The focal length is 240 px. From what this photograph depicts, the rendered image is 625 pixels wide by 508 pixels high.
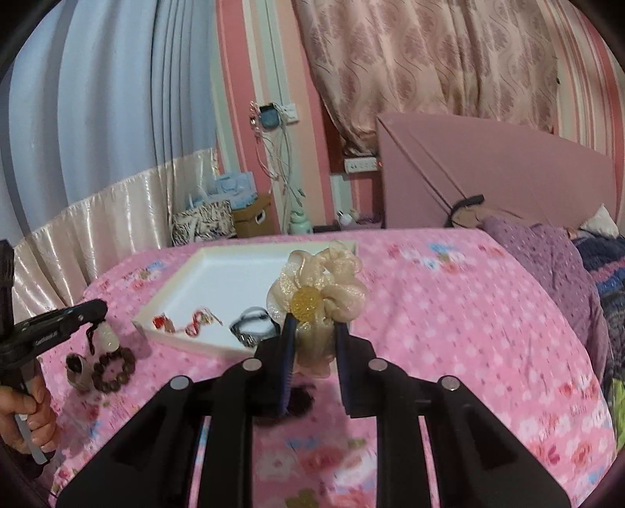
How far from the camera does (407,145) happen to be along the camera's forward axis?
859mm

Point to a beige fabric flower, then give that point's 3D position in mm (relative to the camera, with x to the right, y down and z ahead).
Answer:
[316, 289], at (2, 17, 123)

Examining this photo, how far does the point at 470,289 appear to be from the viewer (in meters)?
0.297

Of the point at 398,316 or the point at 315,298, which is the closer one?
the point at 315,298

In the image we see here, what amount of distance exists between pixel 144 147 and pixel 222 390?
0.808 metres

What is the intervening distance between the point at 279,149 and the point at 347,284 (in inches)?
41.93

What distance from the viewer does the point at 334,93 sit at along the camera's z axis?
81.7cm

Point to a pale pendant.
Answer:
(106,336)

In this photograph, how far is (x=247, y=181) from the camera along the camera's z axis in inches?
43.09

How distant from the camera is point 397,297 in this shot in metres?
0.311

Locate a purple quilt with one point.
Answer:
(547, 266)

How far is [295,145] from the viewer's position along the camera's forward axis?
1020mm

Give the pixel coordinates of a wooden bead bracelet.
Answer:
(113, 369)

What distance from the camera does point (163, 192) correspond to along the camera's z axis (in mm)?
688

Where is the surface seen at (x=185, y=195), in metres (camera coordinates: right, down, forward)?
(-0.544, -0.263, 0.901)

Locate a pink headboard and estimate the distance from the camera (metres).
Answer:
(508, 176), 0.799 metres

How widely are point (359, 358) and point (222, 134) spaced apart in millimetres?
1235

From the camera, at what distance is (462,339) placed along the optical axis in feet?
0.755

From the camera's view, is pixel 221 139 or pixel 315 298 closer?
pixel 315 298

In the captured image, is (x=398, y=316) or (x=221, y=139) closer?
(x=398, y=316)

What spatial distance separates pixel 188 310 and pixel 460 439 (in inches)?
15.86

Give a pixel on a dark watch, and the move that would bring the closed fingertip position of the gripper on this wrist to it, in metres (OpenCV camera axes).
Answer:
[250, 328], offset (-0.086, 0.061, 0.180)

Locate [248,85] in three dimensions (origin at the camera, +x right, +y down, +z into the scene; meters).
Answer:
(-0.305, -0.797, 0.887)
